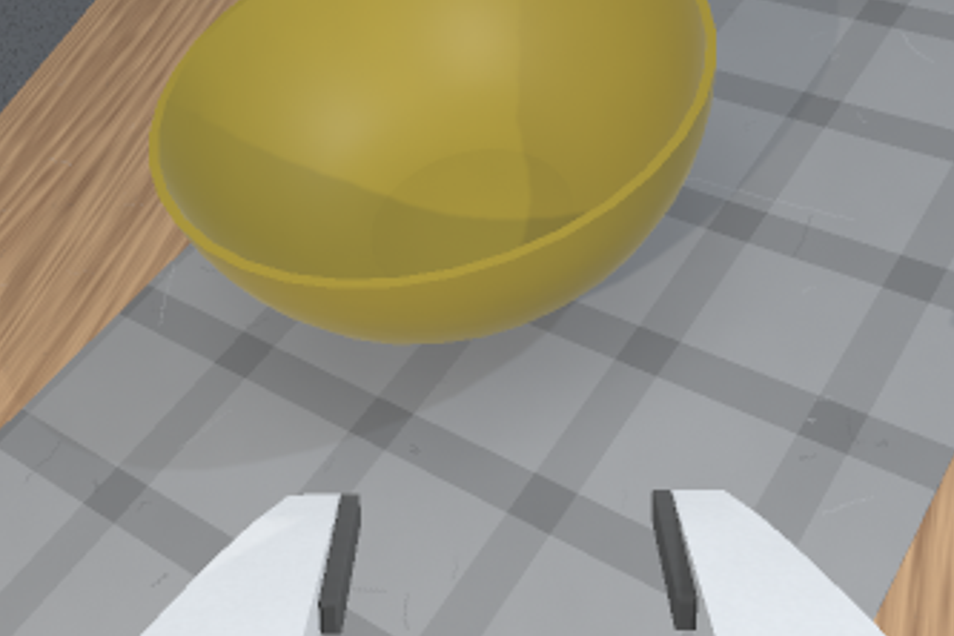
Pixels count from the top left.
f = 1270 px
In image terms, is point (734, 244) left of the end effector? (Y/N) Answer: N
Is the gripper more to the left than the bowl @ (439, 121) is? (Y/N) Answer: N
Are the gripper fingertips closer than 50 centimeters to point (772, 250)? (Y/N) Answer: Y
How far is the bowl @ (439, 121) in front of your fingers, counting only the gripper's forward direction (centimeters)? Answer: 30.8
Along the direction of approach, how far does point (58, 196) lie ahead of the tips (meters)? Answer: 0.325
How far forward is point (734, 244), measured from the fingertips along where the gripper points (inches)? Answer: 9.5
